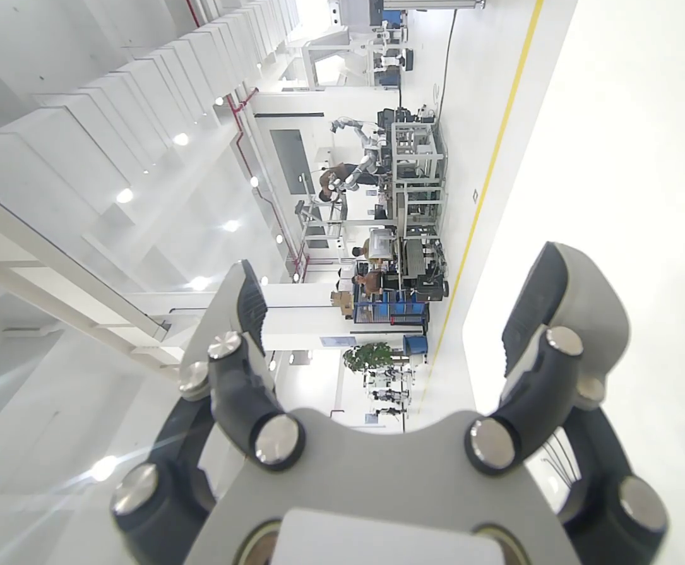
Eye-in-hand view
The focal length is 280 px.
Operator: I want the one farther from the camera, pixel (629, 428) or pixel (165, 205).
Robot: Pixel (165, 205).
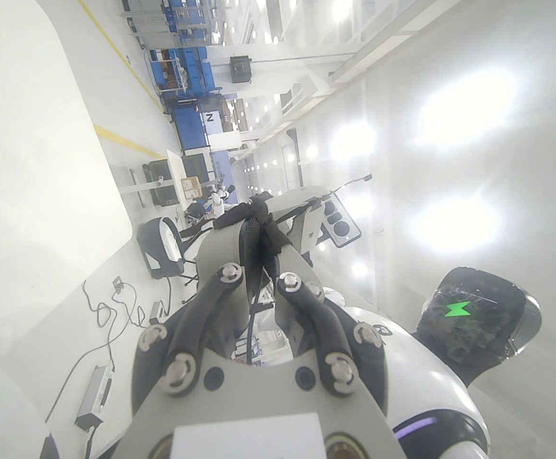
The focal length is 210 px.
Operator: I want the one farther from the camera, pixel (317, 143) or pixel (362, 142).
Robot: Pixel (317, 143).
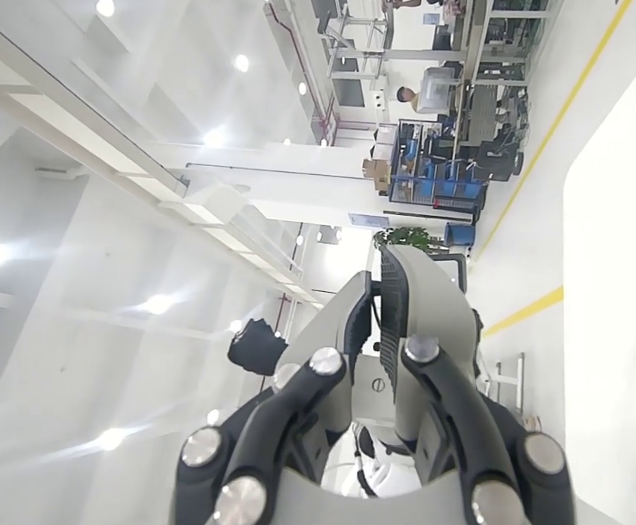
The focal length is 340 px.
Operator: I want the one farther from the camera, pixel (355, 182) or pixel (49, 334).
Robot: Pixel (355, 182).
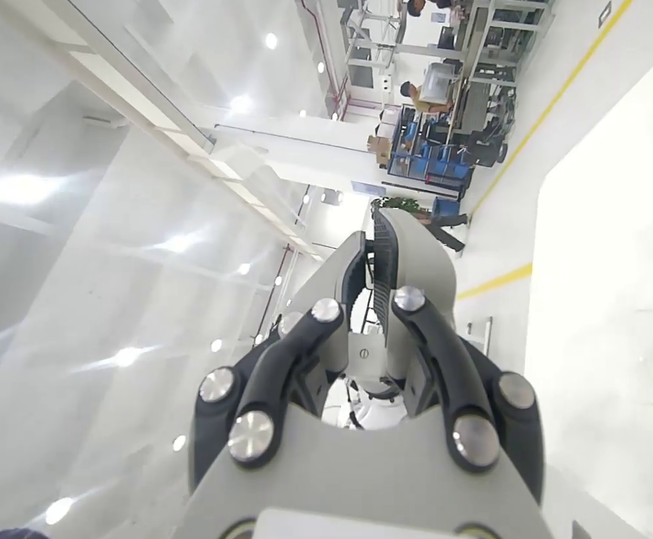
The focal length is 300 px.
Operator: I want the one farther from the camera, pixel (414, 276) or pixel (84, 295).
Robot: Pixel (84, 295).
